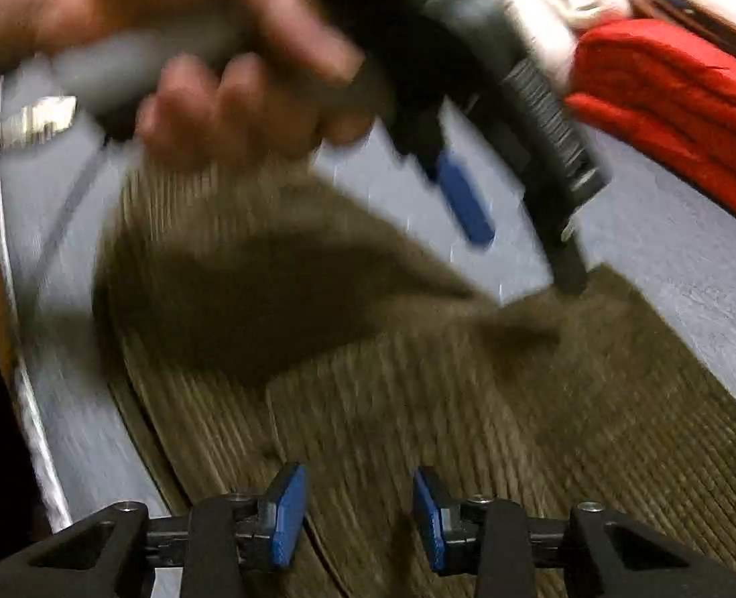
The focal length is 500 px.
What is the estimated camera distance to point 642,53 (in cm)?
79.8

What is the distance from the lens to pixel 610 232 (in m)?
0.531

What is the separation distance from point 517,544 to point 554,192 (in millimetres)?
147

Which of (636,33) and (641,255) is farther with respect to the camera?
(636,33)

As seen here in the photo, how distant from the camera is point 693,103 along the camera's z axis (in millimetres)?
751

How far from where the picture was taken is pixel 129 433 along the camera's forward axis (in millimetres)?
240

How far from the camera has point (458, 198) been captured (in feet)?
0.974

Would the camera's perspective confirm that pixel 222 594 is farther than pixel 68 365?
No

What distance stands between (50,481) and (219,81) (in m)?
0.209

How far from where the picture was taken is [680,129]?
2.664 ft

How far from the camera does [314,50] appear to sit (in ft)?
0.542

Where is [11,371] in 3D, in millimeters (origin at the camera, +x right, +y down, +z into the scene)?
(-226, 38, 255)

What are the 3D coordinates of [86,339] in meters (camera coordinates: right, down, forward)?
(-0.183, 0.022, 0.288)

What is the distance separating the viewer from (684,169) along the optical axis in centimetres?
82.8

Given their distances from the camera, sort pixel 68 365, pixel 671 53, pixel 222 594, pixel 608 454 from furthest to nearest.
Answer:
pixel 671 53
pixel 68 365
pixel 608 454
pixel 222 594

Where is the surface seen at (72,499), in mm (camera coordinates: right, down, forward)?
(-149, 96, 203)

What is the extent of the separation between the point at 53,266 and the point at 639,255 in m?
0.577

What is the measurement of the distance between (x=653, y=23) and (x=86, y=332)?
114.8cm

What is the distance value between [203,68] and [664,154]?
0.966 meters

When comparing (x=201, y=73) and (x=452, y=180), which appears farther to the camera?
(x=452, y=180)

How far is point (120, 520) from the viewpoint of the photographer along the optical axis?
78mm

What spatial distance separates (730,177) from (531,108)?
2.849 ft

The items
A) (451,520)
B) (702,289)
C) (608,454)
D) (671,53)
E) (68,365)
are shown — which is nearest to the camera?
(451,520)
